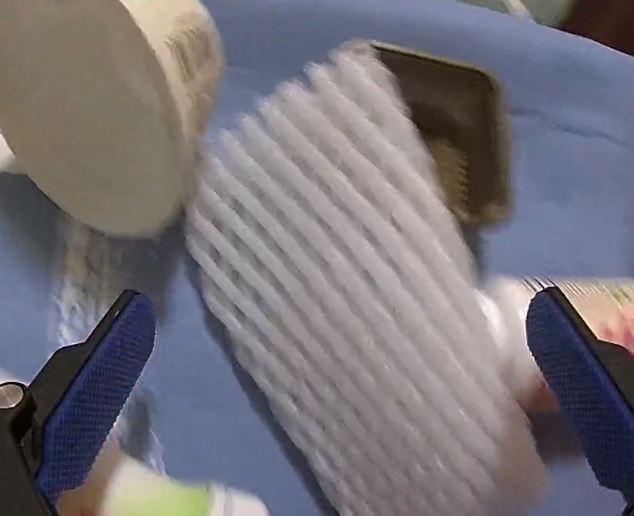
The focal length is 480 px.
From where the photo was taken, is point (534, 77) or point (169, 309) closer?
point (169, 309)

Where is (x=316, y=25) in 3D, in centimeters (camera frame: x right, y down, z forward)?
(-0.1, -9.8, 18.5)

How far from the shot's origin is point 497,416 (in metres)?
0.109

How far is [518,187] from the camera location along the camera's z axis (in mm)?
189

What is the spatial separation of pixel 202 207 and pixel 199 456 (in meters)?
0.081

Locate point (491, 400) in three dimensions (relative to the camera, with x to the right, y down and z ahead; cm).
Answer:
(4.3, 3.7, 11.0)

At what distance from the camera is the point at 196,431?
0.143 m

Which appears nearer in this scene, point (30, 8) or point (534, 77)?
point (30, 8)

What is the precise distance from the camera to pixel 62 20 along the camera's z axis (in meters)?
0.094

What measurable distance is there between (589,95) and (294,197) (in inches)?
6.98

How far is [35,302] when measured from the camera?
0.144m

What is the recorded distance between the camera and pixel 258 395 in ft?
0.493

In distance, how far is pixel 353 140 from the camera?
12.5cm

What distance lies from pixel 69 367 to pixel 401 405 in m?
0.079

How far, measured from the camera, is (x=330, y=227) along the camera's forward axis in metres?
0.125

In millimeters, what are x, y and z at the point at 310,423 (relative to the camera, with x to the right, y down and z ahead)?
(-2, 50, 137)

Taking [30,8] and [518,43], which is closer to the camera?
[30,8]

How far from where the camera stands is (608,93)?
8.20 inches

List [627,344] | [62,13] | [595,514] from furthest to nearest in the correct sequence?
[595,514], [627,344], [62,13]

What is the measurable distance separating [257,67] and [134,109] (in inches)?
3.58

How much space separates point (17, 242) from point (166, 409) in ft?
0.262

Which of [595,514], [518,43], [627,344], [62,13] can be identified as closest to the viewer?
[62,13]
